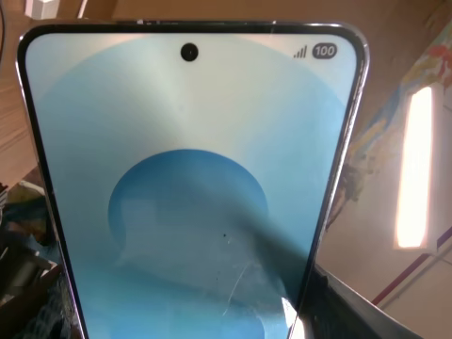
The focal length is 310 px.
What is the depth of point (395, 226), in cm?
237.3
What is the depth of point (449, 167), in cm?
219.8
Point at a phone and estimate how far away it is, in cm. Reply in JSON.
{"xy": [191, 113], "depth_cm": 6.8}
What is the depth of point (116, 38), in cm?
6.2
